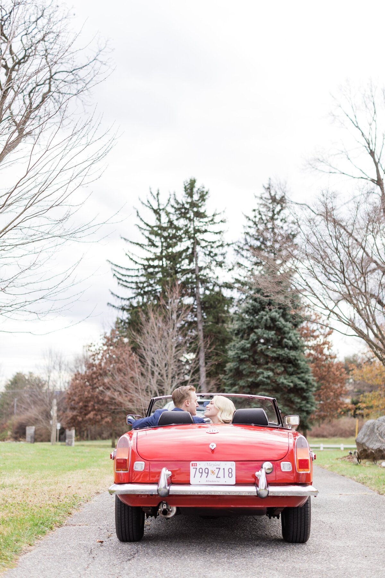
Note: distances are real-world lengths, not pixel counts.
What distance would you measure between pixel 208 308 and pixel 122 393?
11.7 meters

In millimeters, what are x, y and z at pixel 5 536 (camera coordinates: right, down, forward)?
(-1540, 2038, 4469)

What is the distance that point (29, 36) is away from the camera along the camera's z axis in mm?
6953

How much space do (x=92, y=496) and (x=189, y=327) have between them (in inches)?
1115

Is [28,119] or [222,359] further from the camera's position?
[222,359]

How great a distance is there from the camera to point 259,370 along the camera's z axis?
93.0 ft

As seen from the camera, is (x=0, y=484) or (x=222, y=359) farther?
(x=222, y=359)

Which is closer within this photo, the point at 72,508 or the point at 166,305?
the point at 72,508

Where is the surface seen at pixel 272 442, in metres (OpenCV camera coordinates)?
(0.64, 1.23, 4.36)

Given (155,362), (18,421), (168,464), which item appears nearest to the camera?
(168,464)

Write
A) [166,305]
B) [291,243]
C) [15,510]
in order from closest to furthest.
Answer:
[15,510]
[291,243]
[166,305]

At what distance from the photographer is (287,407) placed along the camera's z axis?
28766 millimetres

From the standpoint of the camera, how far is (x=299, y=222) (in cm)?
1306

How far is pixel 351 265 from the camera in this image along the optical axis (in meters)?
12.6

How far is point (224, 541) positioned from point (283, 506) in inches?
31.7

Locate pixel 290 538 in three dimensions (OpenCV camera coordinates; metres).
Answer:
(0.82, 2.07, 4.50)

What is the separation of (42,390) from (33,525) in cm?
4882

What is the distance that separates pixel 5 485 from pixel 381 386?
2632 cm

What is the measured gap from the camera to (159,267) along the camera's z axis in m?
37.8

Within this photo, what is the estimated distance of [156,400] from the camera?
574 centimetres

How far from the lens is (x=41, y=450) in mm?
20328

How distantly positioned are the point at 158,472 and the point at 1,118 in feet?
14.1

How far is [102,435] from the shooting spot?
49.6m
